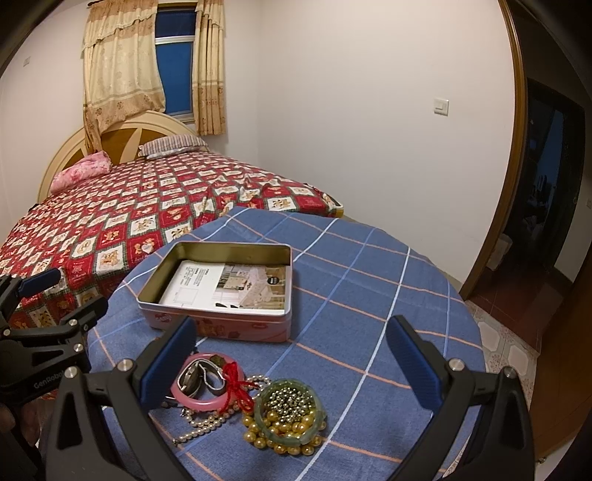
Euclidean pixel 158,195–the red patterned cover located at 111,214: 19.8 cm
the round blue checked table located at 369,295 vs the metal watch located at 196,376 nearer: the metal watch
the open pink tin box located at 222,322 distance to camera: 24.1 cm
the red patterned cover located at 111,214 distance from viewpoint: 57.6 cm
